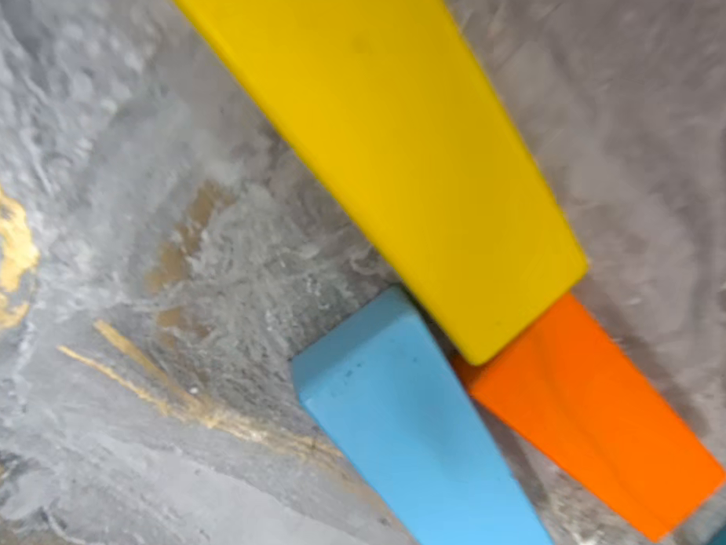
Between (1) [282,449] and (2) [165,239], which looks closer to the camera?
(2) [165,239]

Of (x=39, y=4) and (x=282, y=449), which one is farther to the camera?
(x=282, y=449)

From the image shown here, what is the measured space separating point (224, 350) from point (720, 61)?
11.4 centimetres

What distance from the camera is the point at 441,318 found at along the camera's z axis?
3.89 inches

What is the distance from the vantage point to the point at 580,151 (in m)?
0.111

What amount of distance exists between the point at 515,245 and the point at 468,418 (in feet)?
0.117

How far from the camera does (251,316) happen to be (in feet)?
0.351

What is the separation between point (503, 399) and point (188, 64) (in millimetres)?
83

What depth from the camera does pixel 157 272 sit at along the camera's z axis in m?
0.100

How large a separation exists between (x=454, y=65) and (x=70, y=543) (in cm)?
12.3

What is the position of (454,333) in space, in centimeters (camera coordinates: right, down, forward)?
(1.8, 1.2, 10.1)

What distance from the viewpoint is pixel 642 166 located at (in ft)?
0.378

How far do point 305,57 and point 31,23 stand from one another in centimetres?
4.1

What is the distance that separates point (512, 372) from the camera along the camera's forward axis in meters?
0.109

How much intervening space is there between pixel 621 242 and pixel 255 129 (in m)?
0.083

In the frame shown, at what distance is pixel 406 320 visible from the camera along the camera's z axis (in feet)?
0.323

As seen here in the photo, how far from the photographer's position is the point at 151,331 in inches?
4.08

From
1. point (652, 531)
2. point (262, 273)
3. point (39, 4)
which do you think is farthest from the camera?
point (652, 531)

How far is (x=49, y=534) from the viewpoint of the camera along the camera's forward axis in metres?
0.114

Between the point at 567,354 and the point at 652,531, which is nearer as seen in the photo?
the point at 567,354

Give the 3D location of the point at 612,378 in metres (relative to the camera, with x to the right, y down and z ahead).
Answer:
(0.057, 0.023, 0.116)

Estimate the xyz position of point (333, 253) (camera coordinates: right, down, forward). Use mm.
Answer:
(-6, -3, 106)

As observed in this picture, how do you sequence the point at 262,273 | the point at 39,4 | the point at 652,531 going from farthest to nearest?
the point at 652,531, the point at 262,273, the point at 39,4
